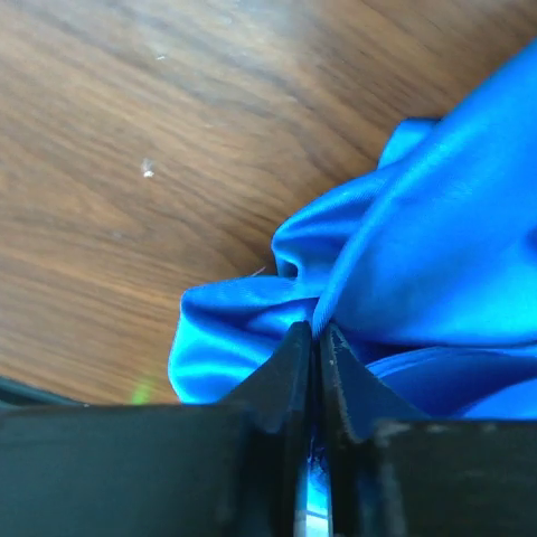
lateral correction for the bright blue satin cloth napkin near (506, 229):
0.06 m right
